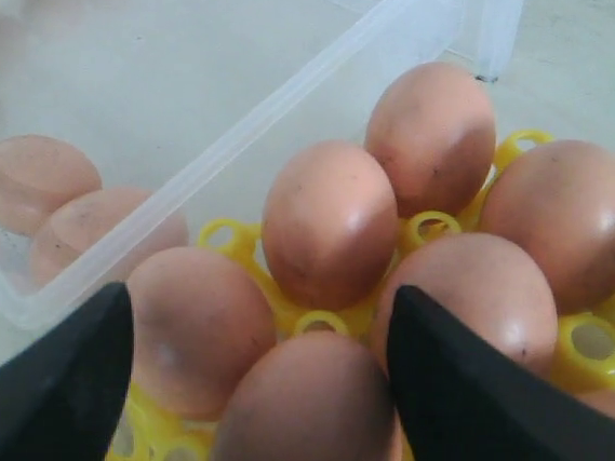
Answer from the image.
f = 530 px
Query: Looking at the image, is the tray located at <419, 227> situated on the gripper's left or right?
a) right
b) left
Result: a
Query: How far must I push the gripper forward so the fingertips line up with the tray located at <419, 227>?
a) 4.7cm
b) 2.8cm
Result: a
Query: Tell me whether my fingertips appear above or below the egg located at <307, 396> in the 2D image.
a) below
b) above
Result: b
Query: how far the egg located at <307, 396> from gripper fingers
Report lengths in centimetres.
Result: 2.2cm
